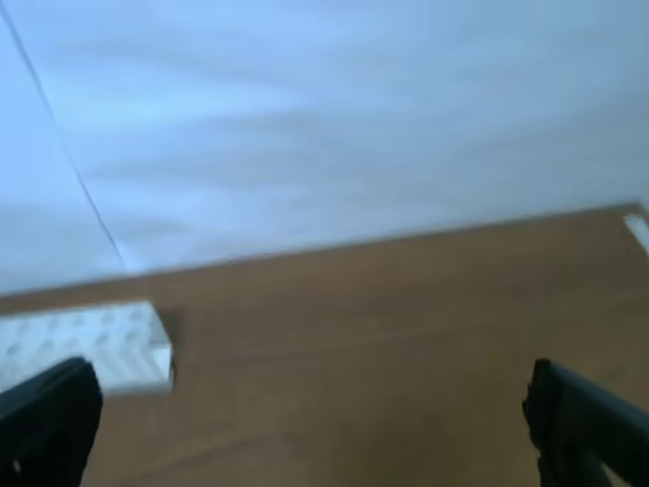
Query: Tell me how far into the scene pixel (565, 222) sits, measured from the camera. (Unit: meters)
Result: 0.651
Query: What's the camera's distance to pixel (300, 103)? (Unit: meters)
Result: 0.485
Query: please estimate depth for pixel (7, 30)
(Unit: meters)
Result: 0.392
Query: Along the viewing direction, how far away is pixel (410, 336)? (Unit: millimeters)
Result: 518
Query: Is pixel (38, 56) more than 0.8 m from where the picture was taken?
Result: nope
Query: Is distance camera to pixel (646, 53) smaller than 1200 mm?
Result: yep
